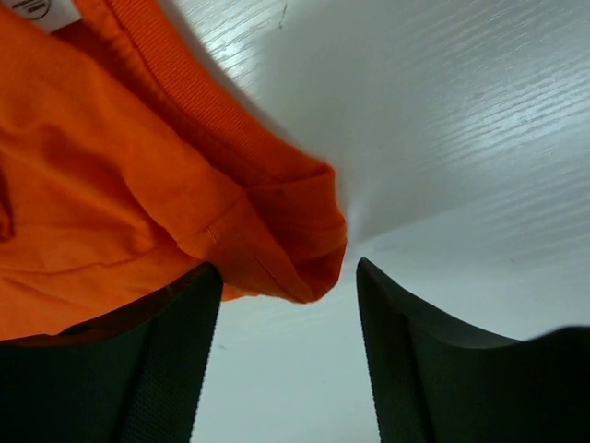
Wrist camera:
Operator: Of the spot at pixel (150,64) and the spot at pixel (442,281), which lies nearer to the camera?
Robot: the spot at pixel (150,64)
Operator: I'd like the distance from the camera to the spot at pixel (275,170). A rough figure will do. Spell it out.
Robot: fourteen centimetres
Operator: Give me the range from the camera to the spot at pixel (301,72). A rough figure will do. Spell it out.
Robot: twelve centimetres
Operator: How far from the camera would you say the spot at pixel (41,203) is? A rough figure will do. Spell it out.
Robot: fifteen centimetres
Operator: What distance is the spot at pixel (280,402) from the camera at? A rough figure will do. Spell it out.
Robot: twenty-four centimetres
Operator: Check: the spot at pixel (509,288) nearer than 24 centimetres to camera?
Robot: yes
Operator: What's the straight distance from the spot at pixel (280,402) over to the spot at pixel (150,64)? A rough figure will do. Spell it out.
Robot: twenty-one centimetres
